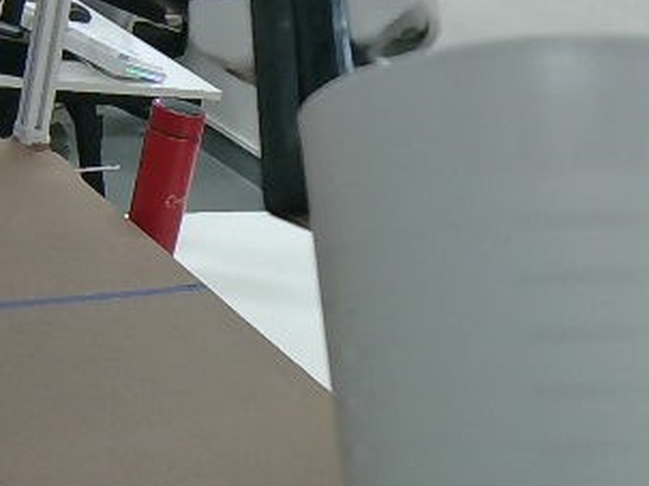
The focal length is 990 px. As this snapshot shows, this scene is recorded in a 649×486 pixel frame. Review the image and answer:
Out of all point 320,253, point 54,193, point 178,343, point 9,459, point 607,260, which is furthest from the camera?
point 54,193

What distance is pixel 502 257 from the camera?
0.117 m

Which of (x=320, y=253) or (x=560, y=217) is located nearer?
(x=560, y=217)

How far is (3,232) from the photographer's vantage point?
108.5 centimetres

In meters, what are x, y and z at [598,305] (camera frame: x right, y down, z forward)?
(0.033, 0.007, 0.115)

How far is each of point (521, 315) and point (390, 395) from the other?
0.073 ft

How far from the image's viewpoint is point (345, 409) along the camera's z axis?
140 millimetres

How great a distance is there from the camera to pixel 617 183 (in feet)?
0.377

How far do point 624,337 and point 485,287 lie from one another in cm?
1.8

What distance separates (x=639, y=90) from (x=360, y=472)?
6.4 centimetres

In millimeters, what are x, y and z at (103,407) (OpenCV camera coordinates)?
(-177, 135, 830)

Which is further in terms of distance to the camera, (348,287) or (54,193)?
(54,193)

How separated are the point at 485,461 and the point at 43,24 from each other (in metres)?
1.242

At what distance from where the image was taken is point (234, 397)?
89.4 cm

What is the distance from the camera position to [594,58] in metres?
0.115

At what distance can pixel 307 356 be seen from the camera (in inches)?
47.69

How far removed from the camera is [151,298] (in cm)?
102.9

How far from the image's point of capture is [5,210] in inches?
44.80

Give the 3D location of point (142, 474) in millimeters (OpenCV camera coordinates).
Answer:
(-136, 175, 763)

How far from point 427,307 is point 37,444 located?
0.698 meters

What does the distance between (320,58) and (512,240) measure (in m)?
0.056

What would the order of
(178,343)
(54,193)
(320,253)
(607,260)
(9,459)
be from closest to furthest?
(607,260) → (320,253) → (9,459) → (178,343) → (54,193)

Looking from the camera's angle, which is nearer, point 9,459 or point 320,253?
point 320,253
